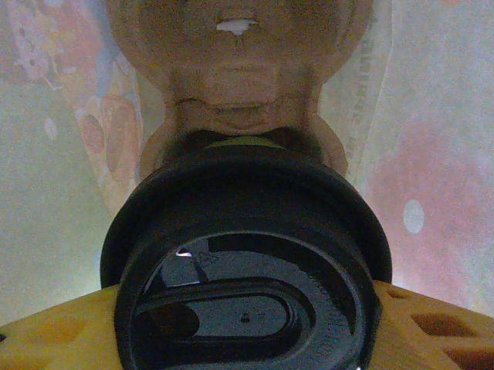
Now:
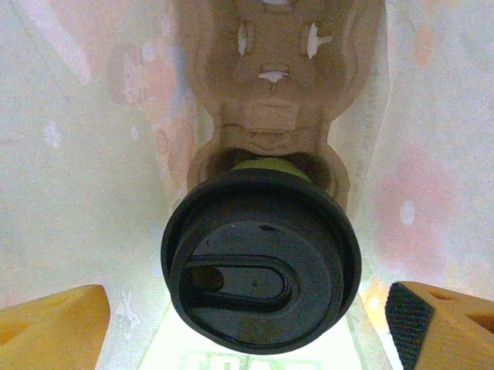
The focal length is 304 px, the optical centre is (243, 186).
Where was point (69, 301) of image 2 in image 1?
on the gripper
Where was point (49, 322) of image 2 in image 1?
on the gripper
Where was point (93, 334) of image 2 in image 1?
on the gripper
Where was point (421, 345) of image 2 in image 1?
on the gripper
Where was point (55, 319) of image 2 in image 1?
on the gripper
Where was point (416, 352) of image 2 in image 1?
on the gripper
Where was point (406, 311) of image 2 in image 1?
on the gripper
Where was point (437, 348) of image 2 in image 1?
on the gripper
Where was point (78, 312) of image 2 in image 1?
on the gripper
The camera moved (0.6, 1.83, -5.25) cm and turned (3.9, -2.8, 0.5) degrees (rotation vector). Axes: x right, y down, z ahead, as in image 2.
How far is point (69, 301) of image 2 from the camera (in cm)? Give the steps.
In image 1: it moves with the camera, so can't triangulate
Depth ≈ 7.8 cm
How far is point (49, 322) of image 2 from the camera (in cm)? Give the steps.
In image 1: it moves with the camera, so can't triangulate
Depth ≈ 6.8 cm
